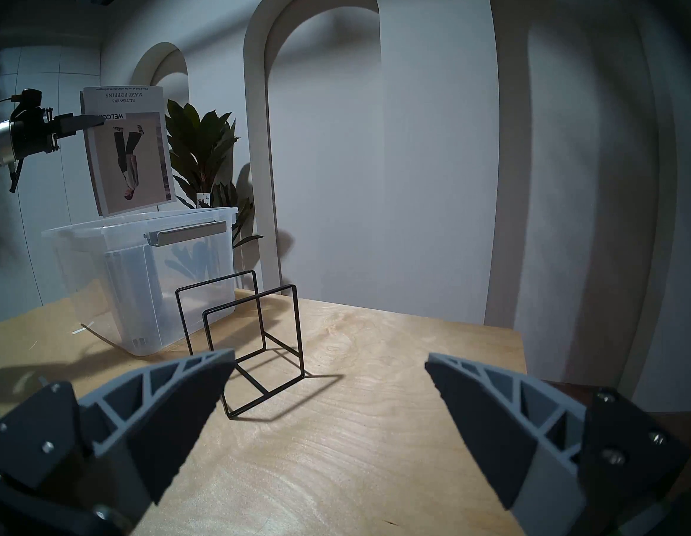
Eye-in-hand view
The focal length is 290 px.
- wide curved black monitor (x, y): Not visible
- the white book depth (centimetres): 48
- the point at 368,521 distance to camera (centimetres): 21
